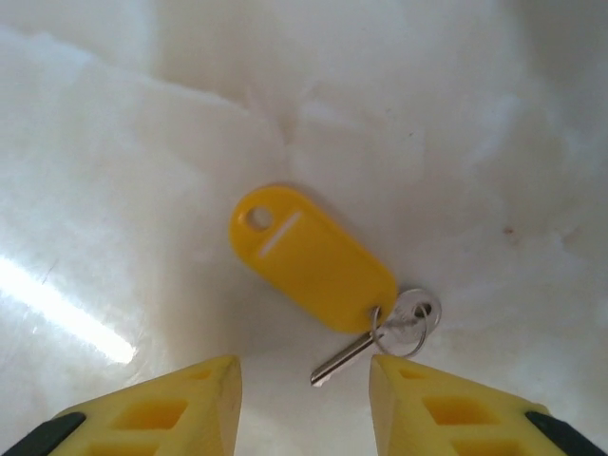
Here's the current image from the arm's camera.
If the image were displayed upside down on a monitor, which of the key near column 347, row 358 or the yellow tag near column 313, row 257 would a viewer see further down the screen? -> The yellow tag
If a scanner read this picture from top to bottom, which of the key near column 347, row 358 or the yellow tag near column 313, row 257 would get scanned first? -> The yellow tag
